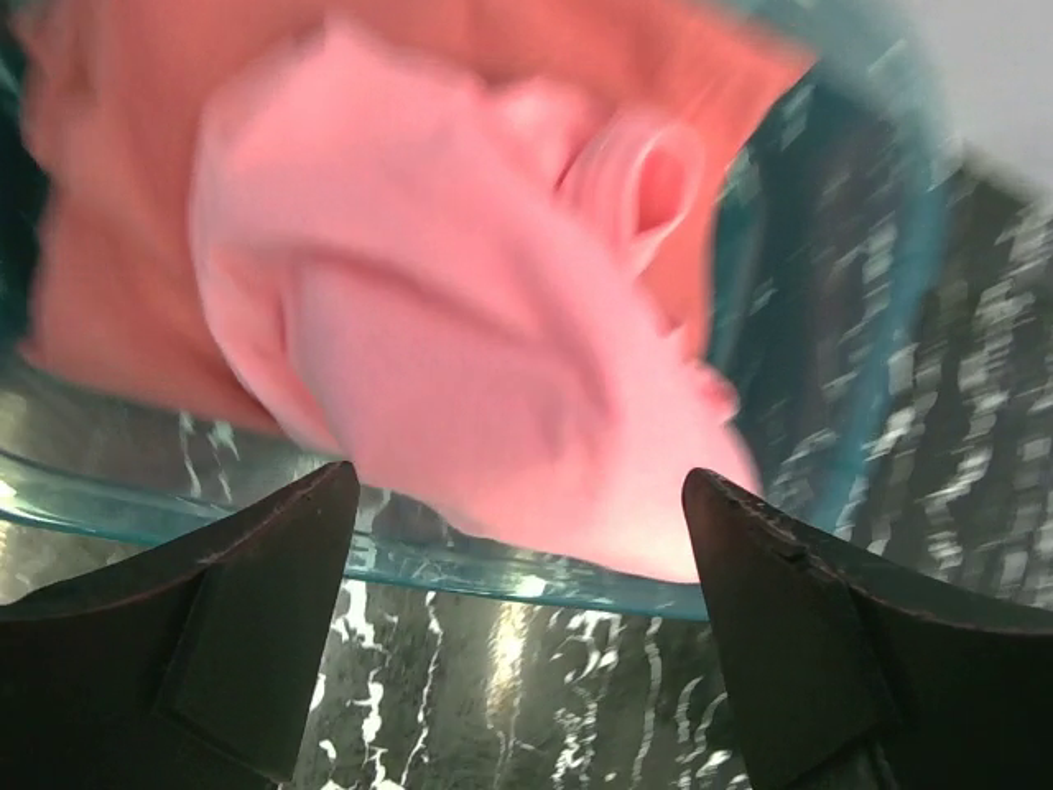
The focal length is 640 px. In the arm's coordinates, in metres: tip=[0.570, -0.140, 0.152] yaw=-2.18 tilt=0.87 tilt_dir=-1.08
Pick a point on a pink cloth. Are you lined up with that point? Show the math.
Pink cloth: pixel (422, 246)
Where the gripper would land if lowered vertically: (472, 460)
Gap right in the image ≈ -0.008 m
Gap up in the image ≈ 0.058 m
Image right, in the arm's axes = (cos(yaw), sin(yaw)) = (cos(-2.18), sin(-2.18)) = (-0.572, -0.820)
Image up, in the arm's axes = (-sin(yaw), cos(yaw)) = (0.820, -0.572)
Move = gap right × image right + gap up × image up = -0.008 × (-0.572, -0.820) + 0.058 × (0.820, -0.572) = (0.052, -0.027) m
New position = tip + move = (0.570, -0.140) + (0.052, -0.027) = (0.622, -0.167) m
Length of the move = √(0.052² + (-0.027)²) = 0.059 m
Lined up (within 0.02 m)? 0.059 ≥ 0.02, so no
